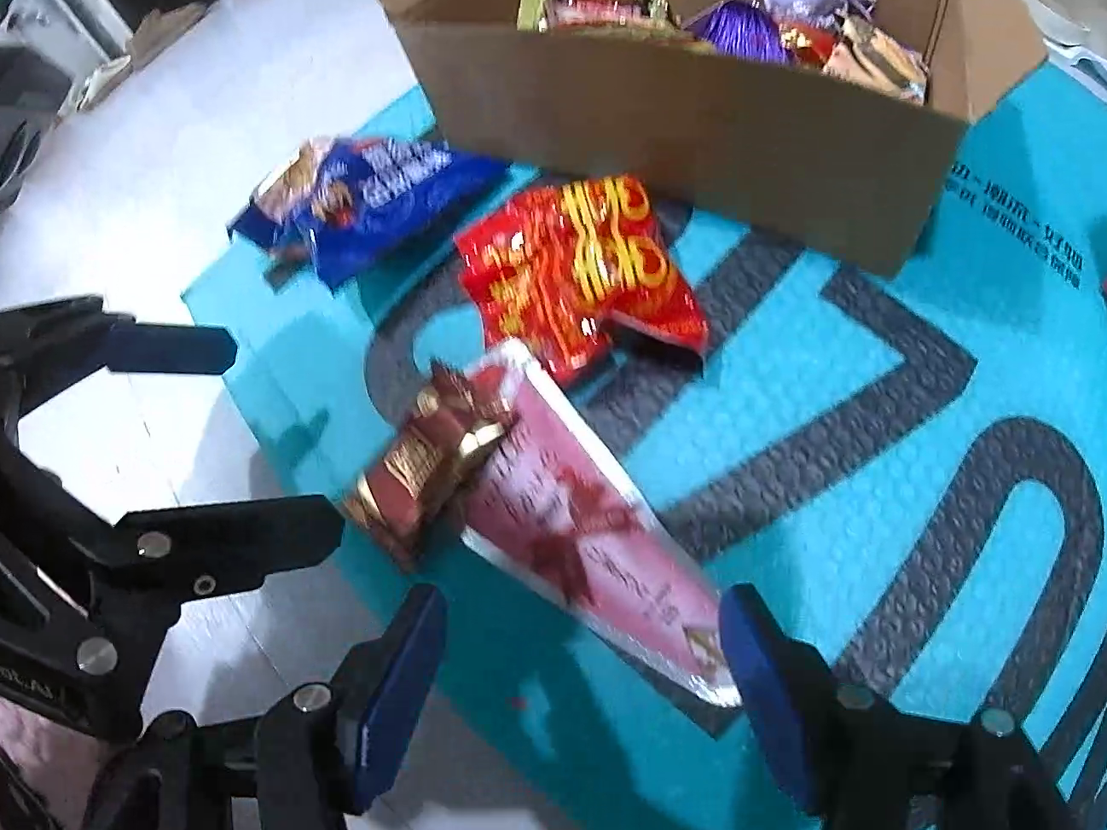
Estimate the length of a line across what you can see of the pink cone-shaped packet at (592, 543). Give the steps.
Real span ≈ 4.7 cm
Endpoints: (533, 590), (645, 503)
Apparent span = sqrt((645 - 533)^2 + (590 - 503)^2) = 142 px
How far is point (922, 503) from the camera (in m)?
0.154
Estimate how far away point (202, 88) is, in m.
0.443
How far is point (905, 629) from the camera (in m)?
0.142
